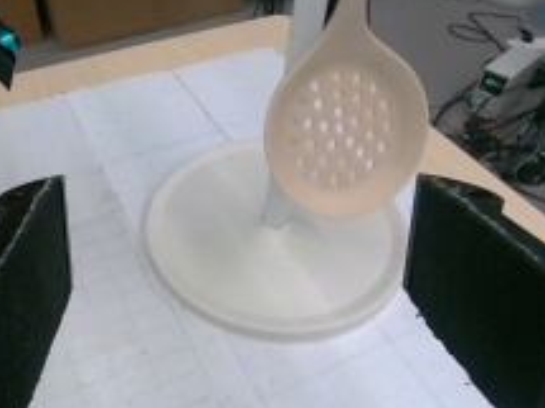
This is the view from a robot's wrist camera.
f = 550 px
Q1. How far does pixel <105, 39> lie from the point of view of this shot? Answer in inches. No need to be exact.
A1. 73 in

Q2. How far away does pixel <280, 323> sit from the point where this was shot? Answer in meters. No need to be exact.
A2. 0.38 m

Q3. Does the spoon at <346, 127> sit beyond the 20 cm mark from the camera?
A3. yep

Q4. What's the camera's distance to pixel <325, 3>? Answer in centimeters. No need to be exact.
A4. 32 cm

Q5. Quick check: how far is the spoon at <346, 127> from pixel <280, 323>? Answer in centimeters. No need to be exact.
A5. 14 cm

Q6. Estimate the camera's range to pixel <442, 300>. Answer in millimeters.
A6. 100 mm

